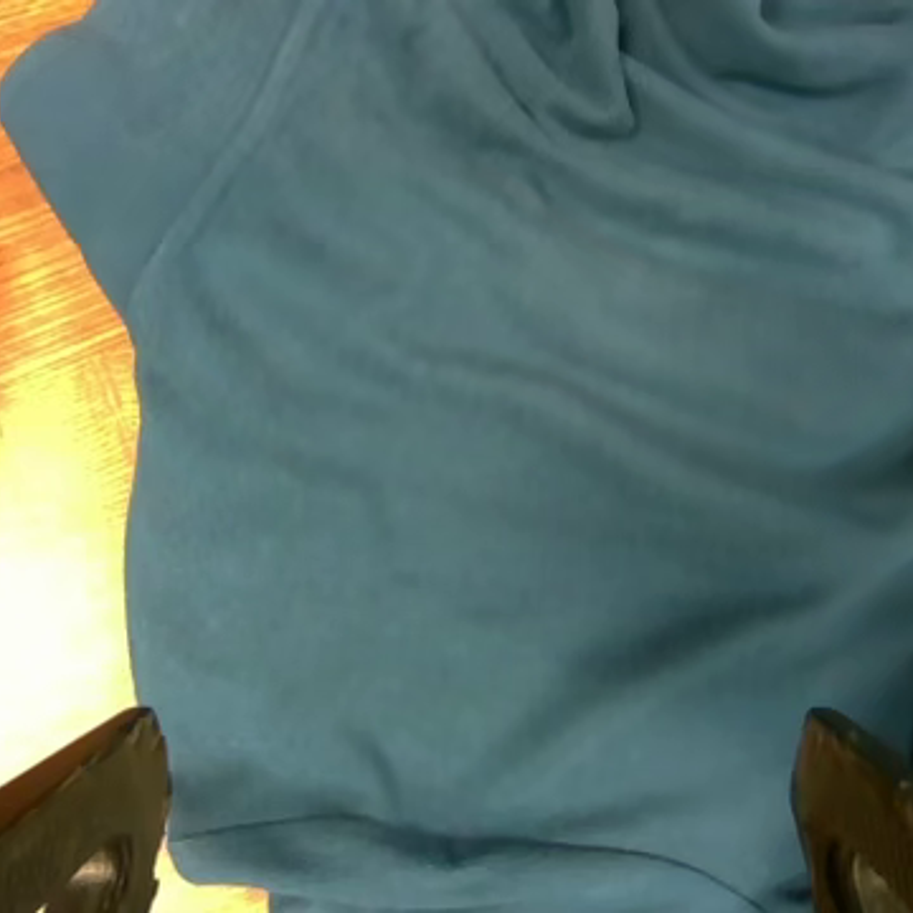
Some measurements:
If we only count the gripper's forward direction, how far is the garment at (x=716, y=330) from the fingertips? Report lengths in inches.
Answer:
8.2 inches
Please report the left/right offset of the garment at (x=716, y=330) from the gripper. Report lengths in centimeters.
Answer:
right: 8.0 centimeters
